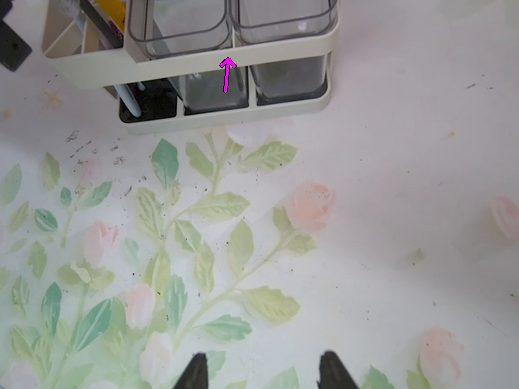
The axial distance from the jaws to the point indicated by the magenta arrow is 18.1 cm.
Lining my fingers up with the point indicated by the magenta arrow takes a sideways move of 2.9 cm left.
